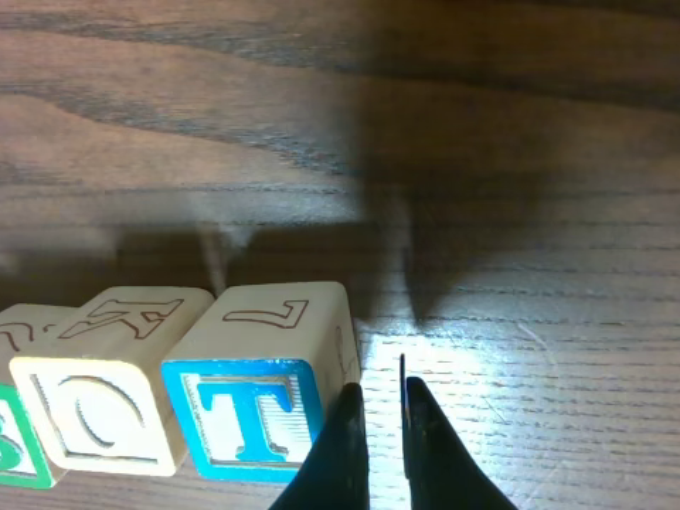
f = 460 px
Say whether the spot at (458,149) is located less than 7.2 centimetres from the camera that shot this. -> nope
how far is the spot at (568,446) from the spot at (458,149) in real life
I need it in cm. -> 8.1 centimetres
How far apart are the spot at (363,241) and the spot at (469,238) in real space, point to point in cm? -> 2.3 centimetres
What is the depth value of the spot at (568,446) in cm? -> 11.2 centimetres
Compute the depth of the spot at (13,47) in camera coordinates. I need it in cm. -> 10.2 centimetres
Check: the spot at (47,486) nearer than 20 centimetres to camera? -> yep
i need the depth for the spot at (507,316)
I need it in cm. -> 10.2 centimetres
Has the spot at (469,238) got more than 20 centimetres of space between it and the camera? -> nope
